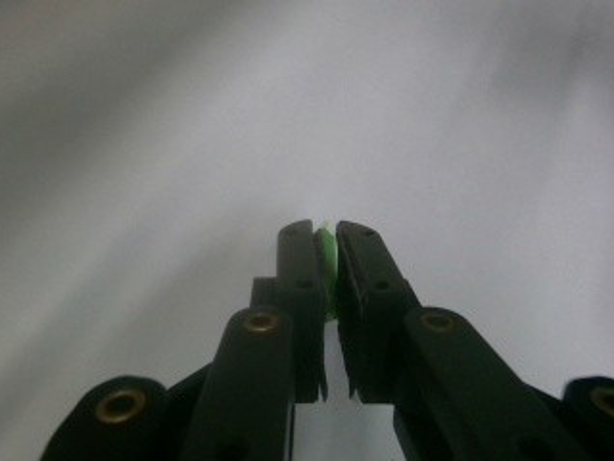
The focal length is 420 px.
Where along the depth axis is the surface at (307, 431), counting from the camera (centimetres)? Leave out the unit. 10.8
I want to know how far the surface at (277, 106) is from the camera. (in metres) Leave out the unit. 0.151
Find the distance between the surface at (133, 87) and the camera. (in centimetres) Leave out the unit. 13.9
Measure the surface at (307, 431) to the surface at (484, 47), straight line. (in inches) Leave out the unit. 7.1
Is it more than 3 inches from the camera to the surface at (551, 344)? Yes
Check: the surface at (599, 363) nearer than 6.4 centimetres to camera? No
